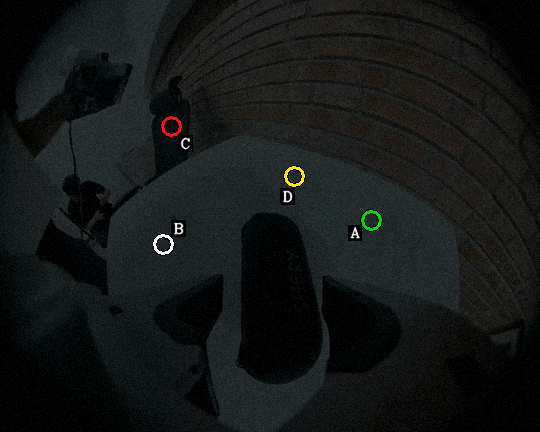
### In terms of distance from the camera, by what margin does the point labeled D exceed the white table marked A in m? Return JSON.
{"value_m": 0.088}

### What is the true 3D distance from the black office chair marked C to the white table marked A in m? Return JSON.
{"value_m": 0.869}

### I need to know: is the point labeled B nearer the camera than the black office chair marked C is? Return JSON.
{"value": true}

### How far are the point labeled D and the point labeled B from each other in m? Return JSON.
{"value_m": 0.295}

